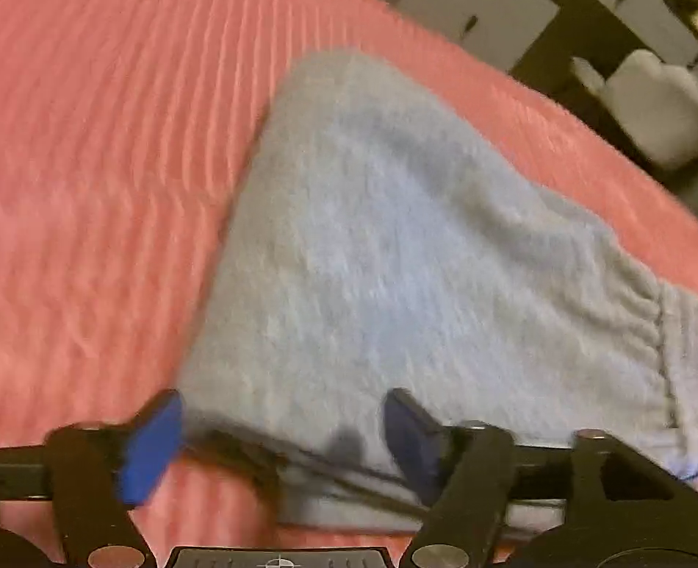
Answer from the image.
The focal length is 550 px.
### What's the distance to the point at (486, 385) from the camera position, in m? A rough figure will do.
About 0.21 meters from the camera.

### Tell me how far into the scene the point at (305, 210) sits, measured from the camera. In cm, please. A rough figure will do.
It's about 22 centimeters away.

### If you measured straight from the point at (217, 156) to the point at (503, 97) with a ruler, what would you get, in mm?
About 396 millimeters.

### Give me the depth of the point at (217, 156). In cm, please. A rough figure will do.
27 centimeters or so.

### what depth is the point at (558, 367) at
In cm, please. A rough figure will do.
That's 24 centimeters.

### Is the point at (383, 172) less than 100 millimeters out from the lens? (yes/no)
no

